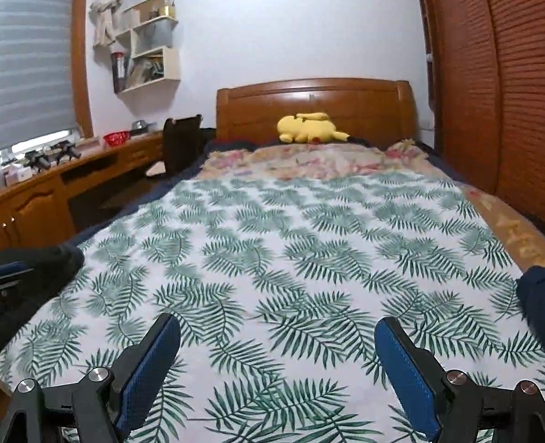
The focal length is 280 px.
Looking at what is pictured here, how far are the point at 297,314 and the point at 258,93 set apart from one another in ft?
6.288

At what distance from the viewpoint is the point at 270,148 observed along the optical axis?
1.760 m

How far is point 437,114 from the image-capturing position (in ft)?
4.763

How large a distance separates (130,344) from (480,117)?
57.69 inches

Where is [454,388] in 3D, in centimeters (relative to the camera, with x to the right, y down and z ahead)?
(5.6, 5.0, 6.1)

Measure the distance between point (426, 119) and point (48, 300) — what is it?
7.801 ft

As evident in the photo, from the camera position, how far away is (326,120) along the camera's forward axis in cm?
181.2

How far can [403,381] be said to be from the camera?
79 mm

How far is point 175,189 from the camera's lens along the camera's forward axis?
123.9 centimetres

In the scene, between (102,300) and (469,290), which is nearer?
(469,290)

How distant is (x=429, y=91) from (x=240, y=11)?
1587mm

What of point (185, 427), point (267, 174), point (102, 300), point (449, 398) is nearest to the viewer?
point (449, 398)

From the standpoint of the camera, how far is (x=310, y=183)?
115.1 cm

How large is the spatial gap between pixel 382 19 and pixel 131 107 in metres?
2.234

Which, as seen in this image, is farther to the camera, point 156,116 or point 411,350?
point 156,116

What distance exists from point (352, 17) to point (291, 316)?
7.157 feet

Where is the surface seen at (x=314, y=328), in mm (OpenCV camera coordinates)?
(63, 158, 394)

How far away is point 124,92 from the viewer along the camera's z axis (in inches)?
78.71

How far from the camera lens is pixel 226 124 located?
206.3cm

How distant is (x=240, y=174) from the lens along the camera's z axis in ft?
4.563

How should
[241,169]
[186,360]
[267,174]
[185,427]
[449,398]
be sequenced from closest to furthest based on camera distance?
[449,398] → [185,427] → [186,360] → [267,174] → [241,169]

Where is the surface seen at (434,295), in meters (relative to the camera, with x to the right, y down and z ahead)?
(0.284, 0.126, 0.422)

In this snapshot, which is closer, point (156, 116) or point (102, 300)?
point (102, 300)
